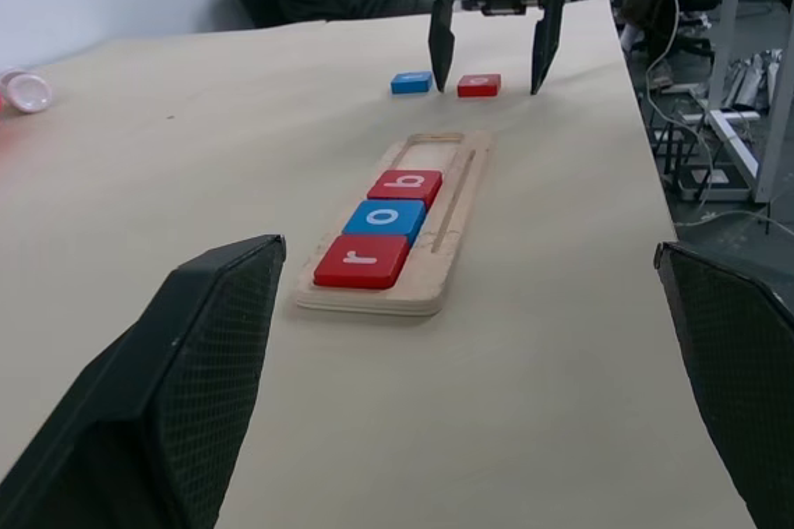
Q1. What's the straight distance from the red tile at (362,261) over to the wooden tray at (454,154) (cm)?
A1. 11.2 centimeters.

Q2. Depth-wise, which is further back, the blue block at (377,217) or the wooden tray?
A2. The wooden tray.

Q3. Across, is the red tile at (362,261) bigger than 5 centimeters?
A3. Nope.

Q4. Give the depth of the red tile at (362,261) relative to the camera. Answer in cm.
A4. 20.2 centimeters.

